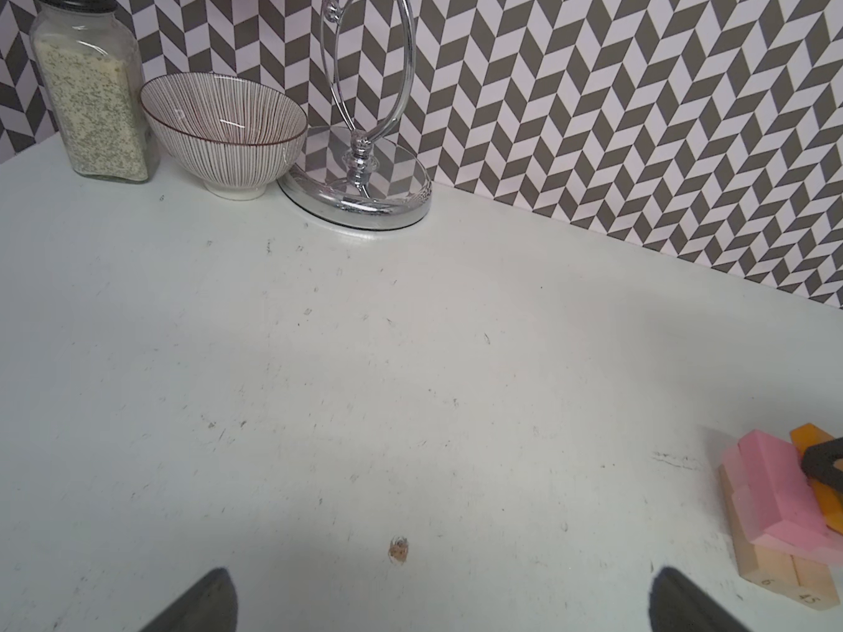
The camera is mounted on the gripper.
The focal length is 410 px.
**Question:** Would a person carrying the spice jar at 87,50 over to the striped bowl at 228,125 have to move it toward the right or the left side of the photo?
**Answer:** right

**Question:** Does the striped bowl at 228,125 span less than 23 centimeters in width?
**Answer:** yes

